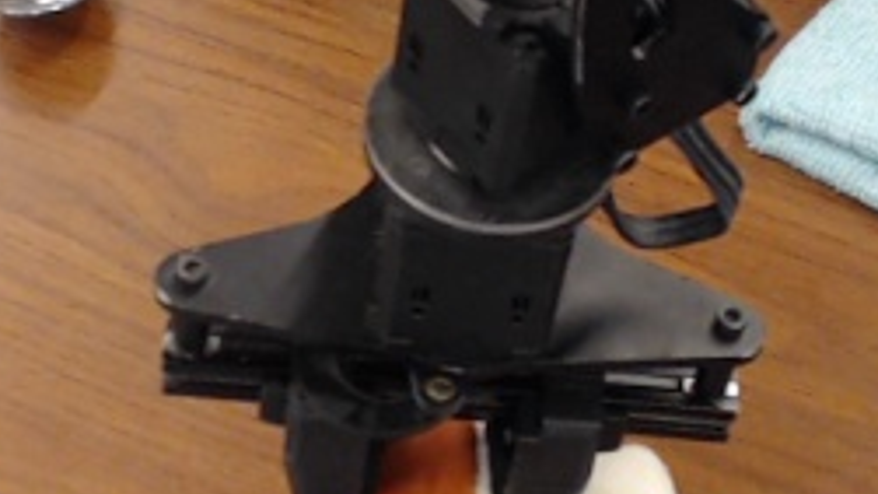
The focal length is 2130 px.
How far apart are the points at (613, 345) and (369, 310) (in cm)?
4.1
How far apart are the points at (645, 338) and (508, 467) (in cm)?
5.1
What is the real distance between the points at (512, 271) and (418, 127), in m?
0.029
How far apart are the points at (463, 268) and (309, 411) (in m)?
0.045
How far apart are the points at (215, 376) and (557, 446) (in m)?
0.060
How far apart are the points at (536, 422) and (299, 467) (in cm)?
4.3
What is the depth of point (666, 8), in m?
0.290
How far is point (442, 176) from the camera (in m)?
0.315
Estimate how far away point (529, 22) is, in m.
0.290
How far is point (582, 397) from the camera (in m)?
0.366
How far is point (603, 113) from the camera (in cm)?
29.4
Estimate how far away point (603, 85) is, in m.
0.288
